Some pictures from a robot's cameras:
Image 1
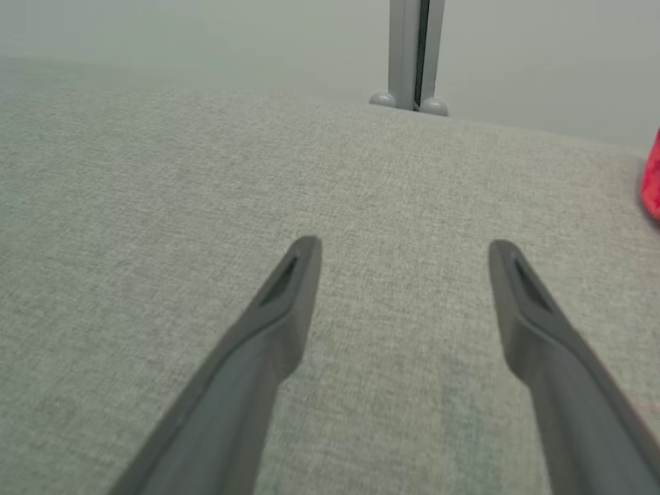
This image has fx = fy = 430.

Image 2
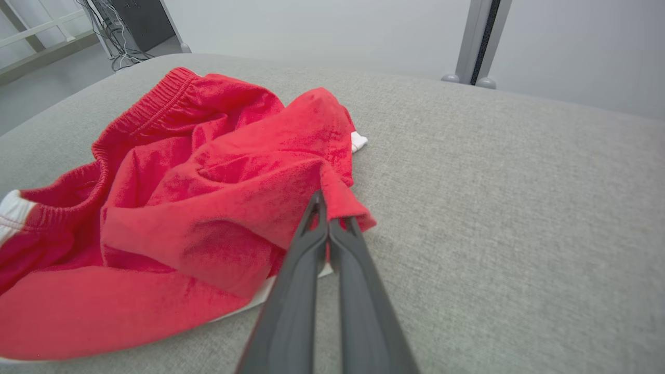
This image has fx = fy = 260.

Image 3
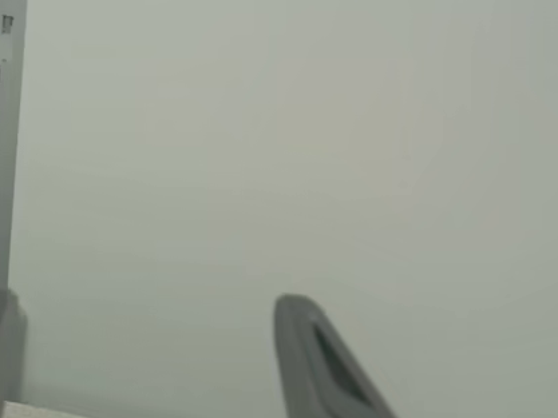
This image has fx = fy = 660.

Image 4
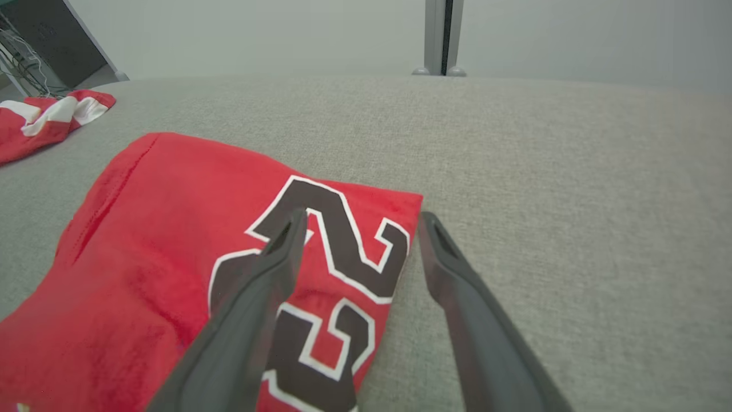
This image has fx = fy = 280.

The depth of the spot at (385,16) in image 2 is 20.8 inches.
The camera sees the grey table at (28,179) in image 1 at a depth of 8.6 inches.
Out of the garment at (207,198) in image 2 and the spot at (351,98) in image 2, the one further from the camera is the spot at (351,98) in image 2.
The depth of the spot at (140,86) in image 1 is 12.4 inches.
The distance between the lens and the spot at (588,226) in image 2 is 5.7 inches.
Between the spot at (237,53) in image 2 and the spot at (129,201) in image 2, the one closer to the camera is the spot at (129,201) in image 2.
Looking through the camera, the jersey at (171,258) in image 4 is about 5.4 inches away.
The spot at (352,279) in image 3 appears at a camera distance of 22.7 inches.
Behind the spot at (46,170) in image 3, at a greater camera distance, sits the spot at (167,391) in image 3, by 4.0 inches.
